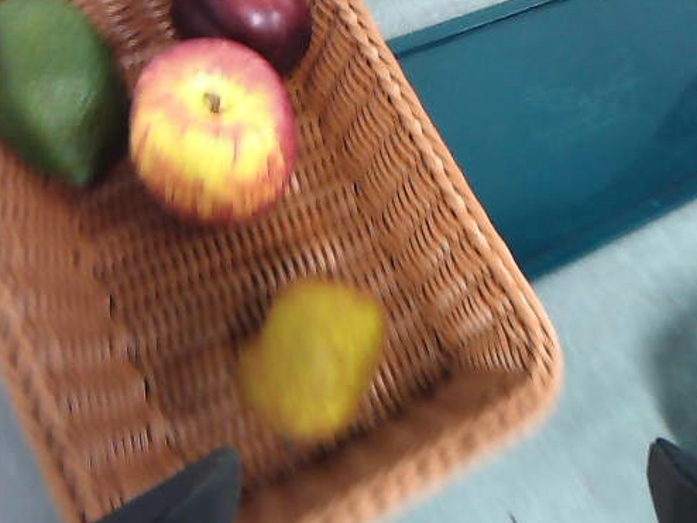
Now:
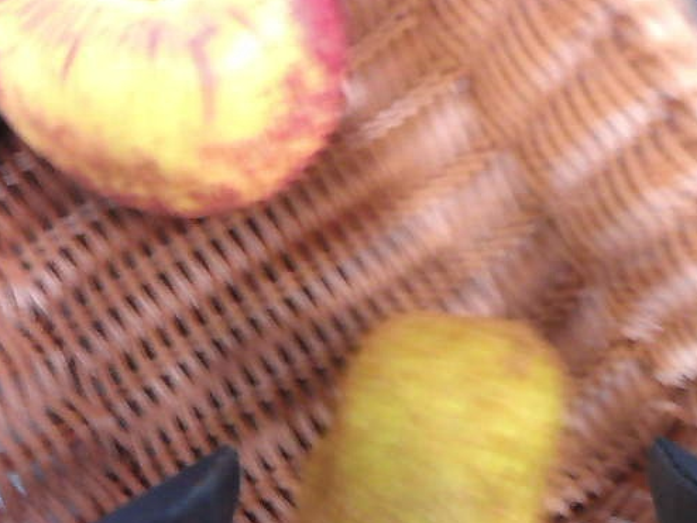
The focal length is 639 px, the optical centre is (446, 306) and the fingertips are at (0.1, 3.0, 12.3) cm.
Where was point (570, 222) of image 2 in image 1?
[406, 257]
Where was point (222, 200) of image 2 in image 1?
[225, 213]
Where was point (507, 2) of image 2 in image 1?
[379, 144]
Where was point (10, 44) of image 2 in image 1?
[157, 121]
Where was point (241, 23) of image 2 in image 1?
[254, 130]
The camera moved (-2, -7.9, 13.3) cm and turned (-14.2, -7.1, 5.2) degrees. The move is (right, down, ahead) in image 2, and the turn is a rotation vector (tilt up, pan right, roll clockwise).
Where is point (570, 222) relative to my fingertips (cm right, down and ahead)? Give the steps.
Same point in image 1: (406, 257)
Lens distortion: small
Corrected for the turn = (406, 257) rotated by (14.2, 7.1, -5.2) degrees = (474, 92)
Disparity in y = 92 - 222 = -130 px
Pixels from centre = 92 - 306 = -214 px
Depth = (focal length · move down - pixels from centre · move ahead) / disparity = (639 · (-7.9) - (-214) · 13.3) / (-130) = (-5048.1 - (-2846.2)) / (-130) = -2201.9 / (-130) = 16.9 cm
Right of the camera = (x - centre x) · depth / focal length = (570 - 446) · 16.9 / 639 = 3.3 cm
Down from the camera = (y - centre y) · depth / focal length = (222 - 306) · 16.9 / 639 = -2.2 cm
From the fingertips = (right, down, depth) - fingertips = (3.3, -2.2, 16.9) - (0.1, 3.0, 12.3) = (3.2, -5.2, 4.6) cm
Between the fingers? no
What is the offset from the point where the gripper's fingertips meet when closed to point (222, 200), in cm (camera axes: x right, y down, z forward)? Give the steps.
Same point in image 1: (225, 213)
Lens distortion: small
Corrected for the turn = (225, 213) rotated by (14.2, 7.1, -5.2) degrees = (284, 67)
Disparity in y = 67 - 200 = -133 px
Pixels from centre = 67 - 306 = -239 px
Depth = (focal length · move down - pixels from centre · move ahead) / disparity = (639 · (-7.9) - (-239) · 13.3) / (-133) = (-5048.1 - (-3178.7)) / (-133) = -1869.4 / (-133) = 14.1 cm
Right of the camera = (x - centre x) · depth / focal length = (222 - 446) · 14.1 / 639 = -4.9 cm
Down from the camera = (y - centre y) · depth / focal length = (200 - 306) · 14.1 / 639 = -2.3 cm
From the fingertips = (right, down, depth) - fingertips = (-4.9, -2.3, 14.1) - (0.1, 3.0, 12.3) = (-5.0, -5.3, 1.8) cm
Between the fingers? no
